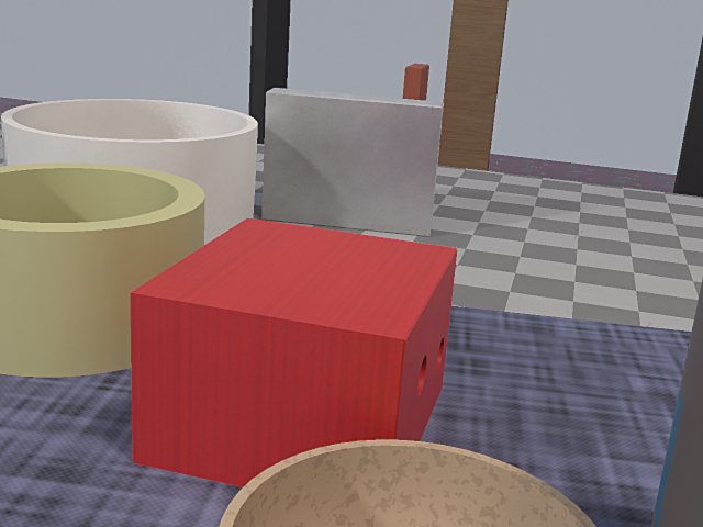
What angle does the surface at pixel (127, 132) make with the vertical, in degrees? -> 1°
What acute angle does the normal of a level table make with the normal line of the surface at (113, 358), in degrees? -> 90°
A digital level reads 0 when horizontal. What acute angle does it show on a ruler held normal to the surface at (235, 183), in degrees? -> 1°
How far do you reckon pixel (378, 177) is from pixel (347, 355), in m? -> 0.254 metres
